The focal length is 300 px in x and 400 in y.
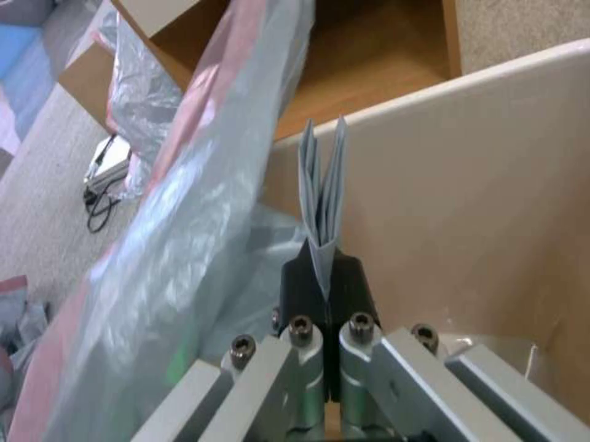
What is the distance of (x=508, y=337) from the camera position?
31.8cm

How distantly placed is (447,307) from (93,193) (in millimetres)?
1152

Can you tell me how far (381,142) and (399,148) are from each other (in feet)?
0.043

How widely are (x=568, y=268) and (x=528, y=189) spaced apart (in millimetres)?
66

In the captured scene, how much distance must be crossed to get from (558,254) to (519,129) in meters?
0.101

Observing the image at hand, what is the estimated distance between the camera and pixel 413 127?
7.88 inches

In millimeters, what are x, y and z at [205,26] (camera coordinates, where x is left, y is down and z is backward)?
(161, -265, -532)

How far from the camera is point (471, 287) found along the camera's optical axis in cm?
29.1

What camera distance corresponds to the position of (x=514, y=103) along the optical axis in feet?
0.583

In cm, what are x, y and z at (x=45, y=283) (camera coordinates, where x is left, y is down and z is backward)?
(83.6, 15.1, -98.8)

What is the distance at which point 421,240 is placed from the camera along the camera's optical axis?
26.7 cm

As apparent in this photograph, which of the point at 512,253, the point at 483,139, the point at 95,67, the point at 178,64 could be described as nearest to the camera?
the point at 483,139

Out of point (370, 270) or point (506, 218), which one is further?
point (370, 270)

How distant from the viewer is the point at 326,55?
56.3 cm

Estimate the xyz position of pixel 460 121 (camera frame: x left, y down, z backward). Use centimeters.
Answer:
(-10.6, -4.9, -19.1)

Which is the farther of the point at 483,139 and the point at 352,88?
the point at 352,88

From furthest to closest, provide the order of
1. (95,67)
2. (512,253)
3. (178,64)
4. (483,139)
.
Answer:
(95,67), (178,64), (512,253), (483,139)

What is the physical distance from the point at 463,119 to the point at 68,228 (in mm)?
1266

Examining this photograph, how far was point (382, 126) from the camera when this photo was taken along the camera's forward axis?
0.204 m

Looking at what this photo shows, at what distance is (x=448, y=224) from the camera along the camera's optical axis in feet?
0.816

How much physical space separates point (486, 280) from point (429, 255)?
58mm

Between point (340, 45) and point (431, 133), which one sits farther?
point (340, 45)

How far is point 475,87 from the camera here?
177 mm
